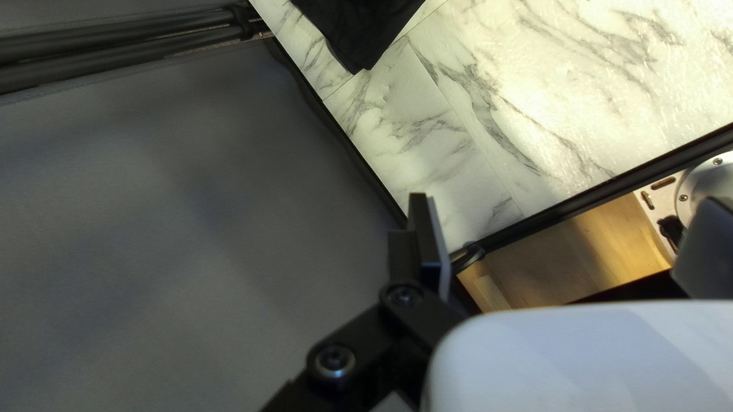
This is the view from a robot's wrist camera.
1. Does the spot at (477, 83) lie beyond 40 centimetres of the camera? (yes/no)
Yes.
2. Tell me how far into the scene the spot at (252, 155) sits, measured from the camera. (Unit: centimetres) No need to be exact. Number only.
54
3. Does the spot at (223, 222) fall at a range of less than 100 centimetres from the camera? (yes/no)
Yes.
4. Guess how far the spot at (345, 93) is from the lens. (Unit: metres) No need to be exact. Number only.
0.65
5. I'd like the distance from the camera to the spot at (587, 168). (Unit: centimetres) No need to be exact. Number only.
58
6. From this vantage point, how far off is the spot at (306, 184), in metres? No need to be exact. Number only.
0.59
